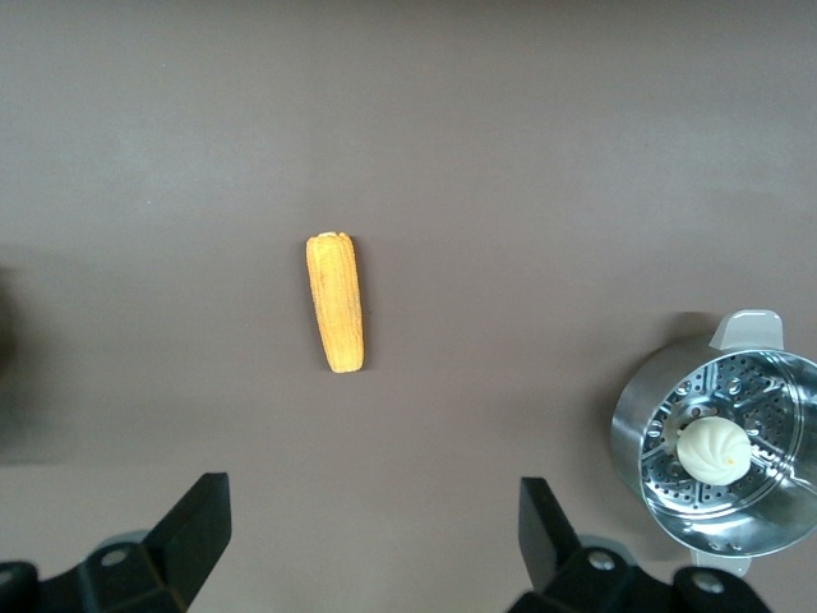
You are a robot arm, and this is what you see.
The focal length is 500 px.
If the arm must approach the corn from the side without crossing over the perforated steel steamer in the image, should it come from the right or left? Answer: Left.
Which should a helper touch first if told to work through the objects from left to right in this photo, the corn or the perforated steel steamer? Answer: The corn.
